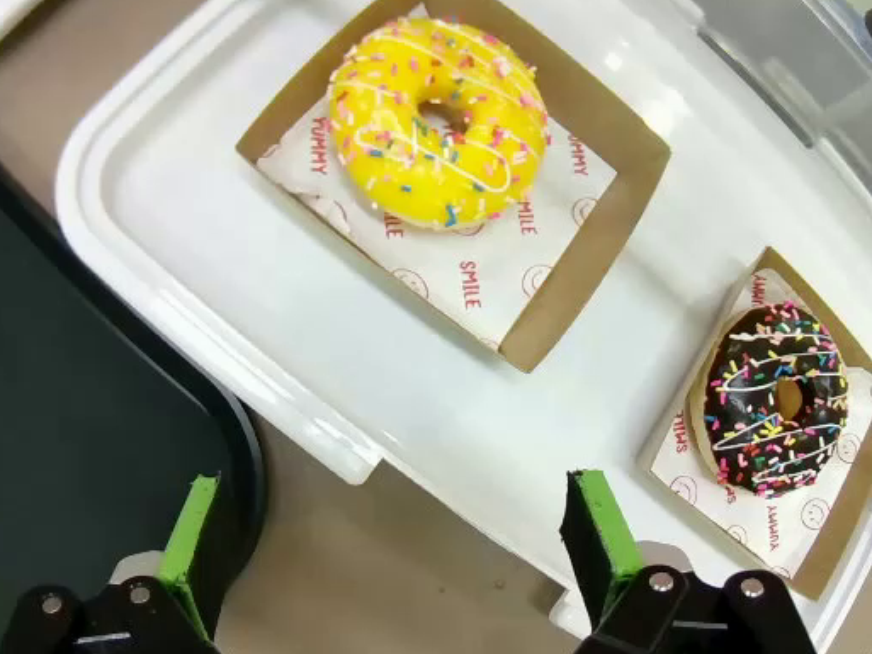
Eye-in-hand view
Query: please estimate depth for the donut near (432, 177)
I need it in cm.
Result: 23.1
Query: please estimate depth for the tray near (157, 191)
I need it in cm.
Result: 23.8
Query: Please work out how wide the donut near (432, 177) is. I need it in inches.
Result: 3.5
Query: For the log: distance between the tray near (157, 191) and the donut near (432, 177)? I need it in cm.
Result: 11.6
